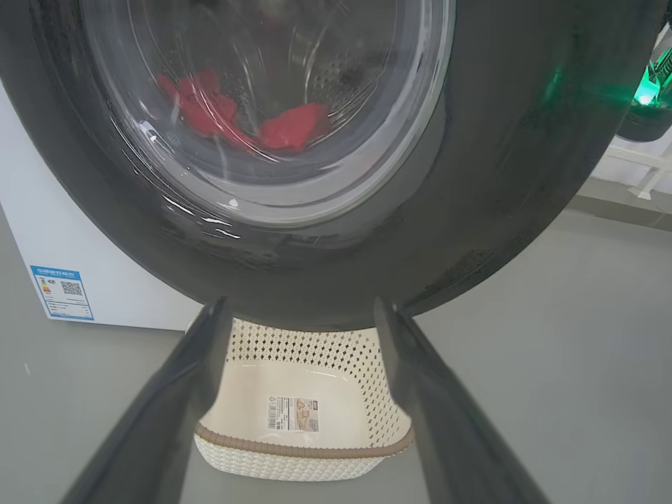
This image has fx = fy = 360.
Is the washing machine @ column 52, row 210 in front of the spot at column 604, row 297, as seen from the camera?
Yes

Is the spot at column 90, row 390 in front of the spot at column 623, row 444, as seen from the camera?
Yes

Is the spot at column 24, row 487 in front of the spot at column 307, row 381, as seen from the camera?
Yes

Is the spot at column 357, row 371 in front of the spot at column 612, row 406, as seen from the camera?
Yes

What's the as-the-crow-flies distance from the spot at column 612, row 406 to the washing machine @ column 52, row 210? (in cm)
roughly 104.0 centimetres

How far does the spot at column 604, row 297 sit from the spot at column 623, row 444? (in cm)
About 52.3 centimetres, straight-line.

